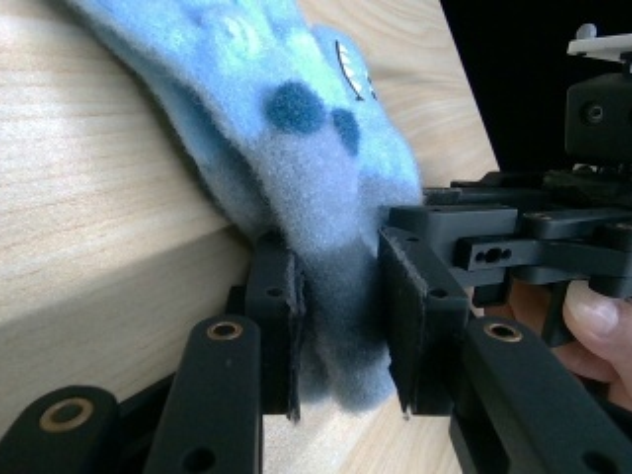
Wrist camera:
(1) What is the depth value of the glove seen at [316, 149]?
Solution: The distance between the lens and the glove seen at [316, 149] is 8.3 cm.
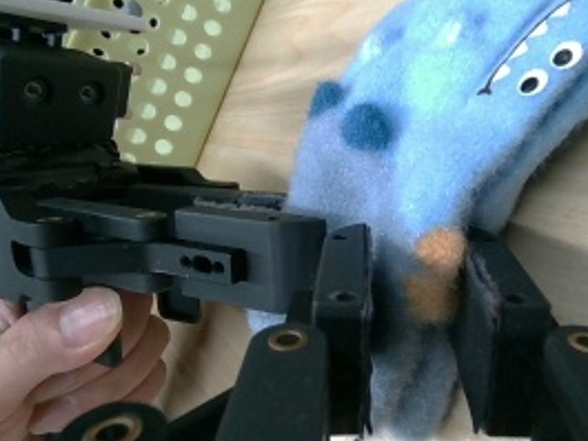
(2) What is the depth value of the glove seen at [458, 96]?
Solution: The distance between the lens and the glove seen at [458, 96] is 10.6 cm.
